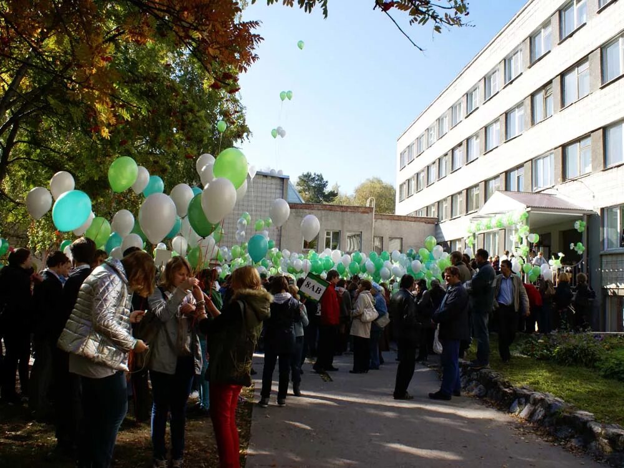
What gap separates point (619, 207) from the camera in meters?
18.4

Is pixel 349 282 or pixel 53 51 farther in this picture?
pixel 349 282

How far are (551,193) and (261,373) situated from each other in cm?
1669

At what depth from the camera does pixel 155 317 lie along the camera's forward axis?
4719 millimetres

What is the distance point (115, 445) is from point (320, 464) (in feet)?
6.69

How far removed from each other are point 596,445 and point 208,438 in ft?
13.2

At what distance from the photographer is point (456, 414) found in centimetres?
710

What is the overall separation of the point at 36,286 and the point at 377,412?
14.9 feet

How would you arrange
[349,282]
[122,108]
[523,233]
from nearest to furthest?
[122,108]
[349,282]
[523,233]

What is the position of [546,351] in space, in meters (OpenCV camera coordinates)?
(4.62, 2.31, 10.41)

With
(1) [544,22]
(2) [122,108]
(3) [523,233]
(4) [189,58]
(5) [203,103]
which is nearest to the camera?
(2) [122,108]

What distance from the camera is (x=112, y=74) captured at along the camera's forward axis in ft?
16.2

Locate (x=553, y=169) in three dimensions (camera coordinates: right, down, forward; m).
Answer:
(10.23, -2.73, 22.31)

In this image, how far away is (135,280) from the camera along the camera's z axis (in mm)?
3947

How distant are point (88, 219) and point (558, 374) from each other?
8.23m

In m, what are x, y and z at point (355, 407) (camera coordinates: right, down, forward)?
(0.60, 2.42, 7.36)

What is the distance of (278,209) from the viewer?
39.1 feet

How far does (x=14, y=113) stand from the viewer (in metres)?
10.8

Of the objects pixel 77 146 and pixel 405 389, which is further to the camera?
pixel 77 146

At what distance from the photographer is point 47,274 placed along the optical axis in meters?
5.58

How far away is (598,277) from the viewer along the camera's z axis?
19.2m

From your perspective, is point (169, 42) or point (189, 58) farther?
point (189, 58)

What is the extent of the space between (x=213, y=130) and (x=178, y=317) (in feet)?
40.9
